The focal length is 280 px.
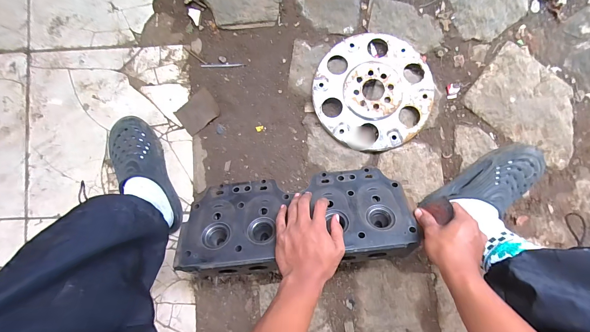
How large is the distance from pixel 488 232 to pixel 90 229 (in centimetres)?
62.4

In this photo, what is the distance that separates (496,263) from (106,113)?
0.849 meters

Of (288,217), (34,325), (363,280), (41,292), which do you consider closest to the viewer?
(34,325)

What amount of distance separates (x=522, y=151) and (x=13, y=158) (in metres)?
1.099

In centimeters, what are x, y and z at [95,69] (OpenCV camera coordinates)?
(-47.3, -22.8, 66.7)

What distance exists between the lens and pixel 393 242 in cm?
46.9

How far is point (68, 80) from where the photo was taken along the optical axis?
66.6 centimetres

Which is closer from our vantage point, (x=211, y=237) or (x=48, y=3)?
(x=211, y=237)

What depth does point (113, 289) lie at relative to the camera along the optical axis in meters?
0.351

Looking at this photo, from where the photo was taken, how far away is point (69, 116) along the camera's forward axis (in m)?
0.654

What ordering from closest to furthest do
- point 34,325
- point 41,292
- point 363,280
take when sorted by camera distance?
point 34,325
point 41,292
point 363,280

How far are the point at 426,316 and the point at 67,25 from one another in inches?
42.20

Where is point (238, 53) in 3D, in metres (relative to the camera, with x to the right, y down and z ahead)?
(-0.134, -0.268, 0.669)

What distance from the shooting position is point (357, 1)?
25.68 inches

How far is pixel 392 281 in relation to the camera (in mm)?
634

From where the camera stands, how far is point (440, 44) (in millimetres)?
643

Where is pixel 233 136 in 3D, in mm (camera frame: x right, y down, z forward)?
(-144, -71, 662)

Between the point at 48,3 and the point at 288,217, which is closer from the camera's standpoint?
the point at 288,217

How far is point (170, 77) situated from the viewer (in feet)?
2.204

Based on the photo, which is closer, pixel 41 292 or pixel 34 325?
pixel 34 325

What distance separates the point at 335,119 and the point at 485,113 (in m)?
0.340

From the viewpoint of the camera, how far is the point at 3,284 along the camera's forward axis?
267 millimetres

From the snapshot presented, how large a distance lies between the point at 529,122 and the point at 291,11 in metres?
0.591
